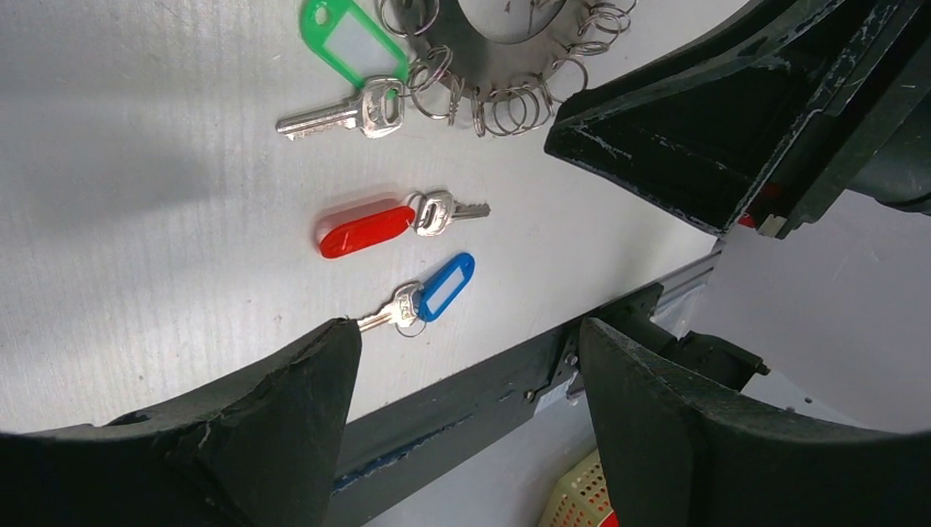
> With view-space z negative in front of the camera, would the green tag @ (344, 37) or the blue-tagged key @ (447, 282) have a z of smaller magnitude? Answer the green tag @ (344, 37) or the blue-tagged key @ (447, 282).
The green tag.
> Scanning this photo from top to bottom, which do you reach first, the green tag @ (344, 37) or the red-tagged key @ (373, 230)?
The green tag.
